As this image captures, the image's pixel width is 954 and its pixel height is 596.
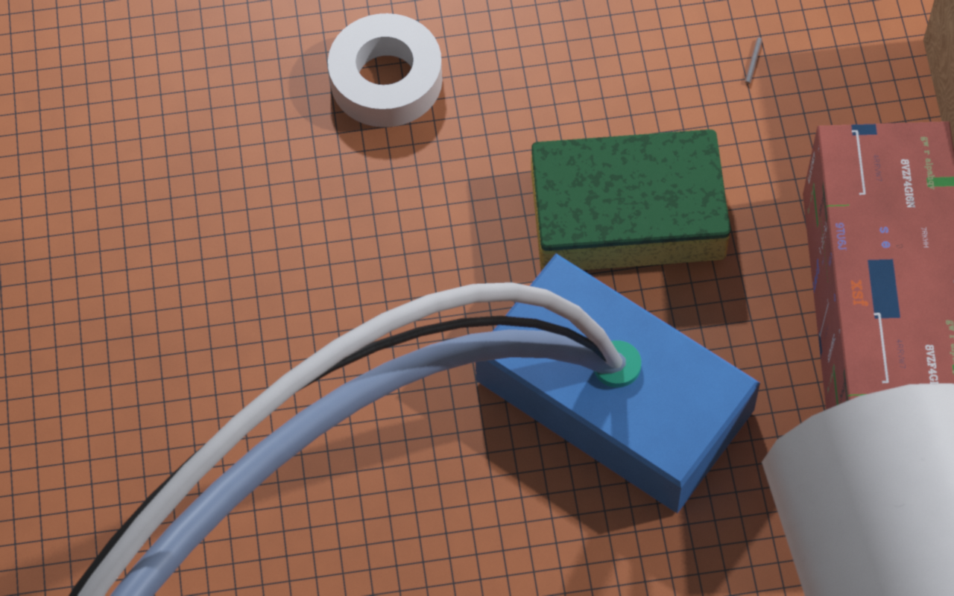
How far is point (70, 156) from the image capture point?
4.151ft

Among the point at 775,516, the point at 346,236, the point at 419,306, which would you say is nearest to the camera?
the point at 419,306

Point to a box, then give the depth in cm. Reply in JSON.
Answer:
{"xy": [882, 255], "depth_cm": 114.6}

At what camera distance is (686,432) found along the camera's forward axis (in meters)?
1.14

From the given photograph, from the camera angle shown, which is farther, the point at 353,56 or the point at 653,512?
the point at 353,56

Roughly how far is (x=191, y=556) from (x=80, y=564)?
0.183 ft

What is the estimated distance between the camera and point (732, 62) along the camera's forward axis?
128.5 cm

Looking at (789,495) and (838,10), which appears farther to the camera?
(838,10)

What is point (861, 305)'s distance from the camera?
1134 mm

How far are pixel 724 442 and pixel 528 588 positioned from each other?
0.404ft

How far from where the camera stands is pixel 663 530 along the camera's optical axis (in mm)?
1158

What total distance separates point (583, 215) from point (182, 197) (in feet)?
0.72

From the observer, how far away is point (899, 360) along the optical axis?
3.672 ft

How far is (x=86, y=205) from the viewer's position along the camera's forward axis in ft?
4.10

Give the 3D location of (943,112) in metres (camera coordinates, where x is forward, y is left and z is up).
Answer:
(1.260, -0.255, 0.101)

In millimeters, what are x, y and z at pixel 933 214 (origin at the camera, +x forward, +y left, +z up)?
(1156, -229, 42)

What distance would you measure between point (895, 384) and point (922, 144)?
0.14 m

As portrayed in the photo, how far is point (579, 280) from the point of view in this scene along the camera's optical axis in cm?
118.2
